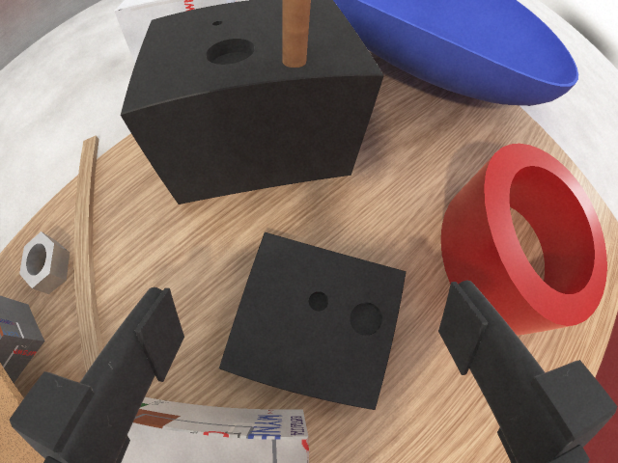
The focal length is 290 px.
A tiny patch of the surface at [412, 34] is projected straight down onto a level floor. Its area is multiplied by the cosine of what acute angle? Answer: 87°
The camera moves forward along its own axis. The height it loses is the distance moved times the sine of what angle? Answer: 68°
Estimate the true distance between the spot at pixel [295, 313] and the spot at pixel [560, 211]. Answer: 18.1 cm
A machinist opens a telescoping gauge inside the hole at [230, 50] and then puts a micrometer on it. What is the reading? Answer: 2.1 cm
